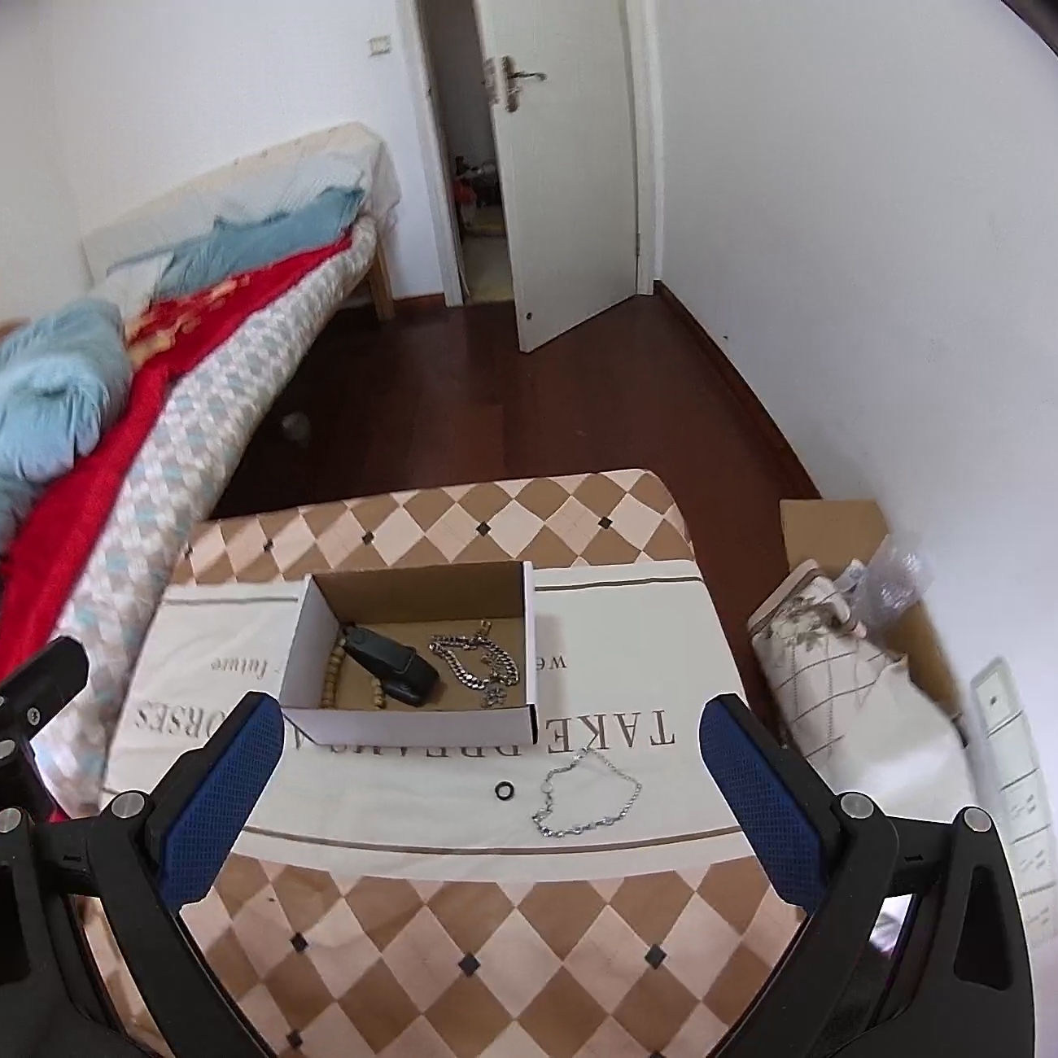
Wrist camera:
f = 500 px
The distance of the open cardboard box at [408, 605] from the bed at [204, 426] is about 578mm.
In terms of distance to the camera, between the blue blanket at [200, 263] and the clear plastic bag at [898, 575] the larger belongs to the blue blanket.
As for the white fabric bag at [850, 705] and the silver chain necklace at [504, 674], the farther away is the white fabric bag.
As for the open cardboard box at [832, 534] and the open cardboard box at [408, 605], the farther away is the open cardboard box at [832, 534].
